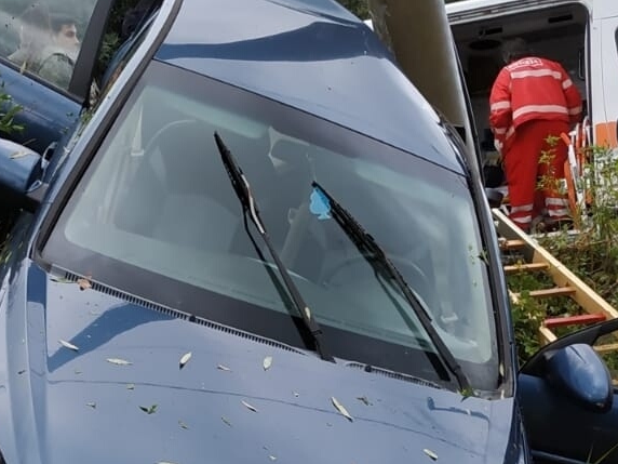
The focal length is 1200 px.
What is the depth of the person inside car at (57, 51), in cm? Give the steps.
Edges: (72, 21), (51, 83)
Physical size ≈ 32.6 cm
Size in the image = √((72 − 51)² + (83 − 21)²) = 65 px
Depth = focal length × physical size ÷ size in the image = 1200 × 32.6 ÷ 65 = 601.8 cm
